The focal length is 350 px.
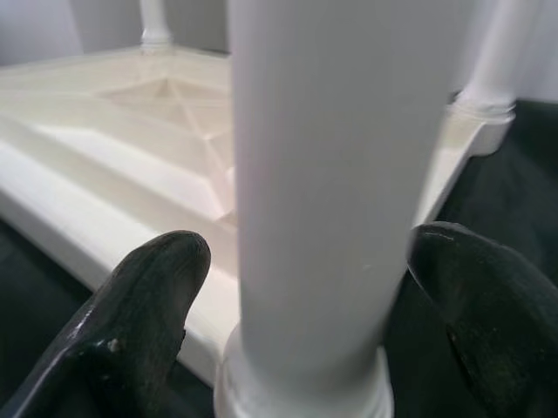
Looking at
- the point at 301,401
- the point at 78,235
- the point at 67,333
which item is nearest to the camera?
the point at 67,333

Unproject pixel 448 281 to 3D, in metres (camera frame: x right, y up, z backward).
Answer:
(0.038, -0.018, -0.079)

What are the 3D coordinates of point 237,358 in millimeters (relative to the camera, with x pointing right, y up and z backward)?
(-11, -42, -95)

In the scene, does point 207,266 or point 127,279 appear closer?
point 127,279

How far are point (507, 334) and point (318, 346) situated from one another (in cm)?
3.5

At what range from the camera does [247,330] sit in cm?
8.6

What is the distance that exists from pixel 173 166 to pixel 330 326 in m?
0.198

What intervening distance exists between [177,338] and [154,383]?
0.013 m

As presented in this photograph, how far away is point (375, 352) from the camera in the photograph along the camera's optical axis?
0.089 m

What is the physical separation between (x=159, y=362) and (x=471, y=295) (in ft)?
0.208

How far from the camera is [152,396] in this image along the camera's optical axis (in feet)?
0.211

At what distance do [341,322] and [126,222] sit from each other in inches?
5.28

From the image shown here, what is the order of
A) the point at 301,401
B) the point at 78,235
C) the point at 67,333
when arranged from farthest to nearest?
the point at 78,235 > the point at 301,401 > the point at 67,333

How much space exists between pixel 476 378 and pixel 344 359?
0.084 feet

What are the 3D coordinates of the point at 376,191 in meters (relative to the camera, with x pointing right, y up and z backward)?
(0.016, 0.002, -0.057)

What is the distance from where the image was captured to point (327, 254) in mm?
64

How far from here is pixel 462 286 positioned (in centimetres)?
7.5

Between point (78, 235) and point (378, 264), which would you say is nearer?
point (378, 264)

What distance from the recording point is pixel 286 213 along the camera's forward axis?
6.2cm

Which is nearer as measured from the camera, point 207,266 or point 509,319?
point 509,319

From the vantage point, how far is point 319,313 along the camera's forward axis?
7.1 cm

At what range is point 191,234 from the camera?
0.094 m

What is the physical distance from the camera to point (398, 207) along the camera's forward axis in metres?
0.061
